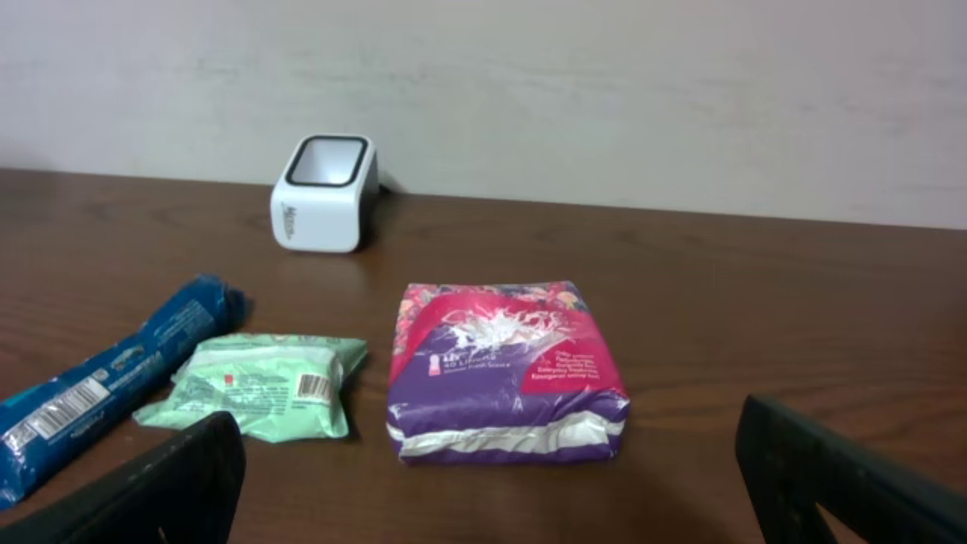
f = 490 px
the mint packet seen at x=263, y=377 along-axis offset from the jaw tips ... 173 mm
the mint packet seen at x=263, y=377 side relative to gripper (left/right) ... left
axial distance tip to the blue packet seen at x=62, y=414 ... 144 mm
hand lateral shift for the blue packet seen at x=62, y=414 ... 239 mm to the left
